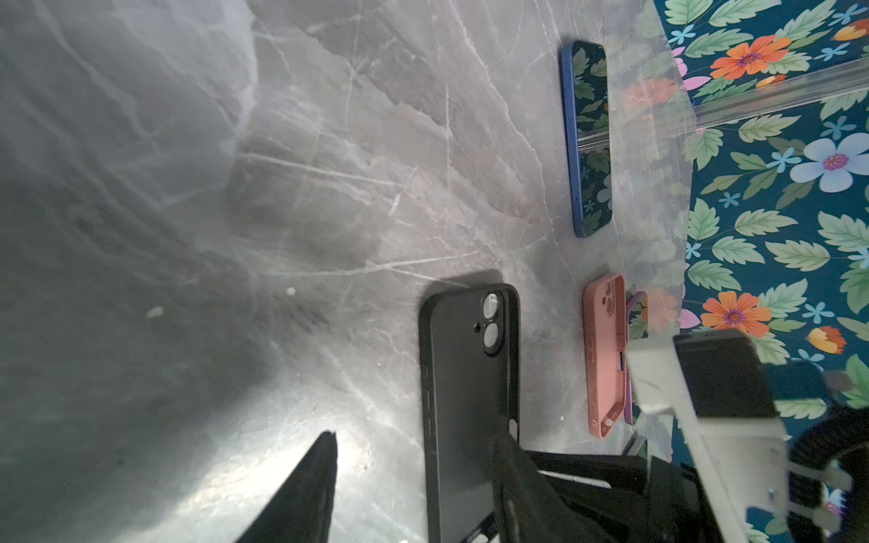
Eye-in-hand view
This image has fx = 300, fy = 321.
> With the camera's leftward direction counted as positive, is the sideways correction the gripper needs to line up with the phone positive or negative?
Negative.
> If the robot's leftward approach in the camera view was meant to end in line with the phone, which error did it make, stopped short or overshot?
Overshot.
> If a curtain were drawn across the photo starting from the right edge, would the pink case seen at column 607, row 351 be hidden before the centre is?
Yes.
